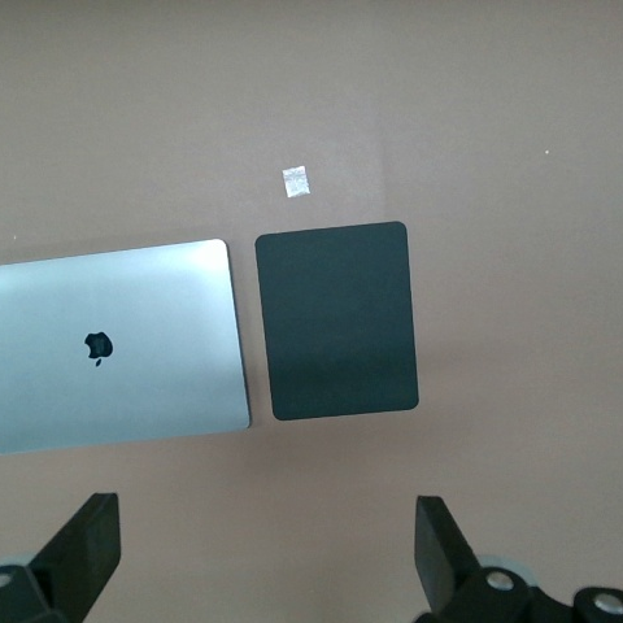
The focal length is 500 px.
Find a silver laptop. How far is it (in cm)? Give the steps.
Location: (104, 347)
Opposite edges: (90, 254), (113, 441)
Size in the image = sqrt((113 - 90)^2 + (441 - 254)^2) = 188 px
Physical size: about 20.8 cm
Distance from the camera = focal length * physical size / size in the image = 500 * 20.8 / 188 = 55.3 cm
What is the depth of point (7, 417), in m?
0.56
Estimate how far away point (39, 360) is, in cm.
55.1
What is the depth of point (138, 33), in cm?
51.5
